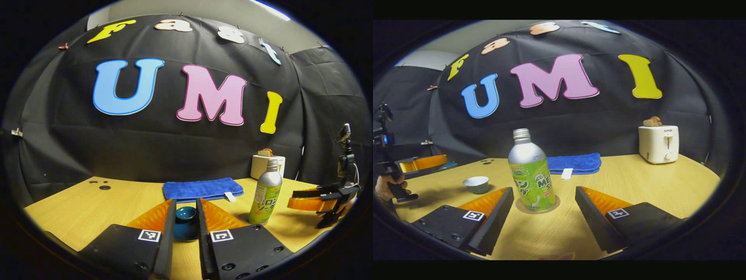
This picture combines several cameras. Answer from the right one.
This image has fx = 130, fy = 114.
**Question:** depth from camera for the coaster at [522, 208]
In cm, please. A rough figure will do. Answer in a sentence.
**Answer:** It's 24 centimetres away.

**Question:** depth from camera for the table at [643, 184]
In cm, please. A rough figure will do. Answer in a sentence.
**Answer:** It's 26 centimetres away.

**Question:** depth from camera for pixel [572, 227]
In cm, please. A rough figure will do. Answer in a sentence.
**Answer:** It's 17 centimetres away.

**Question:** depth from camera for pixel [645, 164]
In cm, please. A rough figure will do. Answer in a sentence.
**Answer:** It's 38 centimetres away.

